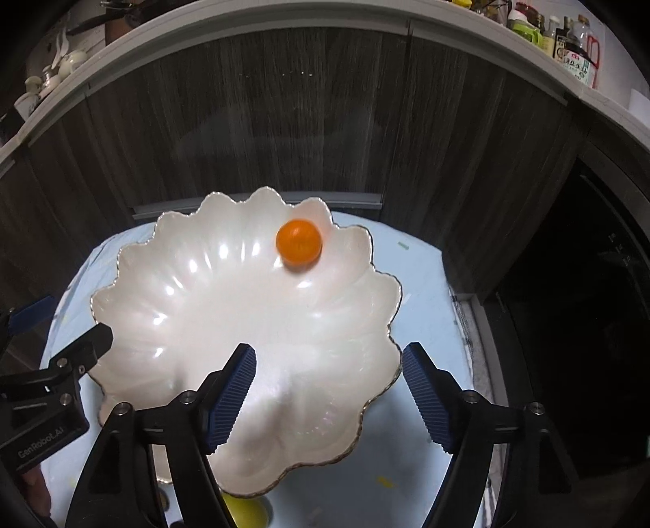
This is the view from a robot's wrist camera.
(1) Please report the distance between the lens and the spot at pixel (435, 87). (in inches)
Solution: around 10.9 inches
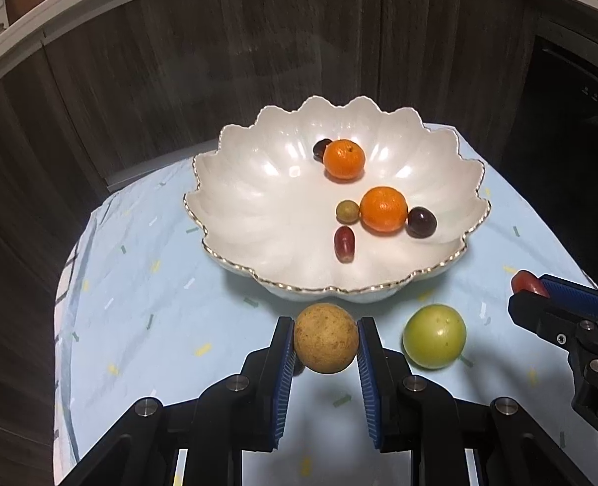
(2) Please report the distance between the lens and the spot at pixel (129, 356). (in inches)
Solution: around 9.1 inches
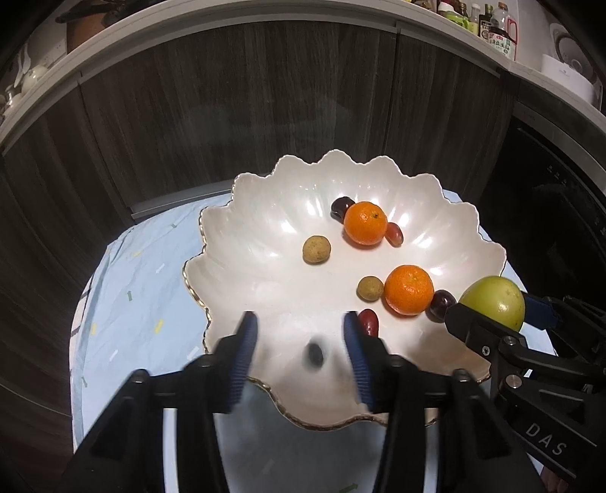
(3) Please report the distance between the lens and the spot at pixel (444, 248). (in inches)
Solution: around 8.9 inches
